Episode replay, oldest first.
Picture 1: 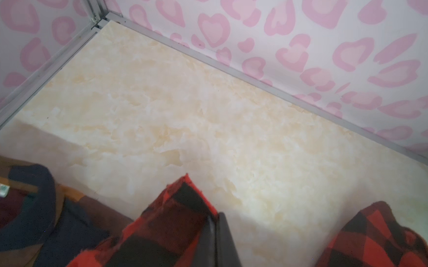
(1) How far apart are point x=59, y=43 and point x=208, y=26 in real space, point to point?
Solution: 0.341 meters
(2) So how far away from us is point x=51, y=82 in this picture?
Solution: 0.301 meters
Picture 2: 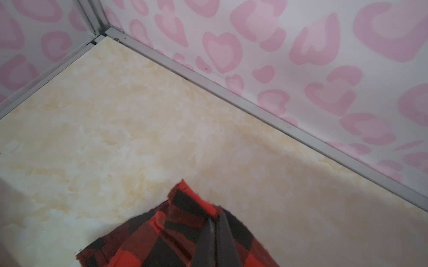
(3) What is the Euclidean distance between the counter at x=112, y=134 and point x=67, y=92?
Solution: 0.113 meters
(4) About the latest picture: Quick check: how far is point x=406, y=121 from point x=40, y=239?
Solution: 0.473 meters
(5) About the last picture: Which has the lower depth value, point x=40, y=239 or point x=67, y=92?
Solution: point x=40, y=239
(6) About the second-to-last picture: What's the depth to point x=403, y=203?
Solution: 0.350 meters
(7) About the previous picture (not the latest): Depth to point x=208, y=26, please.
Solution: 0.349 meters
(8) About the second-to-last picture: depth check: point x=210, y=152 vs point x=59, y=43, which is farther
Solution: point x=59, y=43
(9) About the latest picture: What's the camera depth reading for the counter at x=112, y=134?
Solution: 0.254 meters
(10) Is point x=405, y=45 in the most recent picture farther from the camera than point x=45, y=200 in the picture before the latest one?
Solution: no
